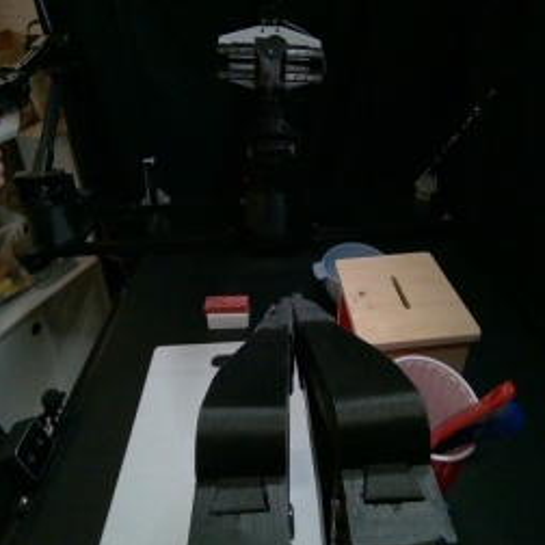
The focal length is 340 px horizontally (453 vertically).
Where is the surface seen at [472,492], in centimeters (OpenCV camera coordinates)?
(23.7, 19.5, 39.3)

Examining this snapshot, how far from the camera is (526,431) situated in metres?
0.445

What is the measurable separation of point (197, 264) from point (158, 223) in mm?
200

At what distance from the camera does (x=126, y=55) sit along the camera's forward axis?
83.9cm

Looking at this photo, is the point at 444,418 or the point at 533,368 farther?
the point at 533,368

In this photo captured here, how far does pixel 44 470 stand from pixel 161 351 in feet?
0.621

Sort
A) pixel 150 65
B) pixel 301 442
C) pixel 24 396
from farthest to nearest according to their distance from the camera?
pixel 24 396
pixel 150 65
pixel 301 442

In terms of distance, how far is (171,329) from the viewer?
0.582 meters

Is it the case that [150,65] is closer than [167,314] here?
No

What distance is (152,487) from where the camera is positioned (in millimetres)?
392

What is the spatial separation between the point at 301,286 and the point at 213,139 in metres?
0.449

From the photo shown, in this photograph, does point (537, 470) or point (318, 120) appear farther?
point (318, 120)

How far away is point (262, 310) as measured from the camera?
2.029 ft

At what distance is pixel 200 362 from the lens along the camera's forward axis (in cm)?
53.1

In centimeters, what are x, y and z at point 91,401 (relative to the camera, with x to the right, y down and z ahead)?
(-25.6, 13.7, 47.8)

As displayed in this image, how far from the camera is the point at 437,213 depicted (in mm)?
894

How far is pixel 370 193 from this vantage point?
3.231 ft

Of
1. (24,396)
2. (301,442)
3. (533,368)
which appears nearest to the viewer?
(301,442)

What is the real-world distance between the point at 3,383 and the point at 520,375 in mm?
1224

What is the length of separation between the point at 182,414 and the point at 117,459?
8.7 centimetres

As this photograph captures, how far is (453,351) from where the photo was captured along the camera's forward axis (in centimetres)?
42.3

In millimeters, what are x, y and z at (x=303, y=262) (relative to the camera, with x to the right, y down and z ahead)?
(68, -16, 729)

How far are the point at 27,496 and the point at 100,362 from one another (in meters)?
0.169
